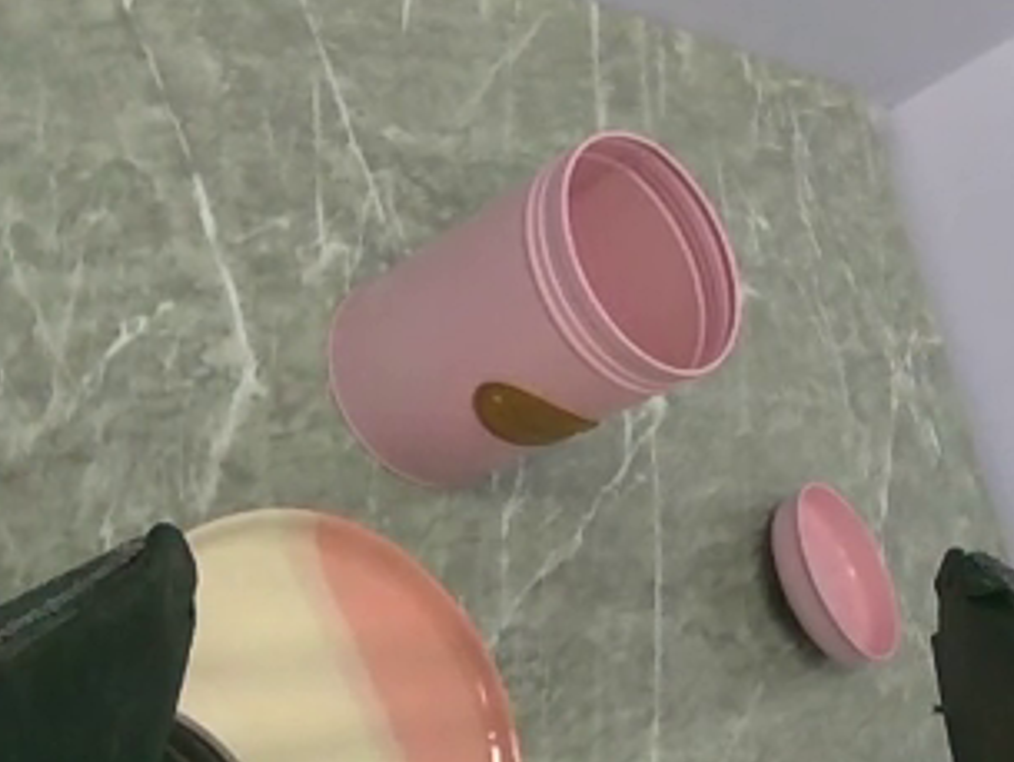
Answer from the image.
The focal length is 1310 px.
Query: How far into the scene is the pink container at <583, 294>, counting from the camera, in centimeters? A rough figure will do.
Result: It's roughly 49 cm from the lens.
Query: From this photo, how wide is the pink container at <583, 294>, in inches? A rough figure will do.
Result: I'd say 4 in.
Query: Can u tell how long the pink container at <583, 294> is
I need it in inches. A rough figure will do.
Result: I'd put the pink container at <583, 294> at 7 in.
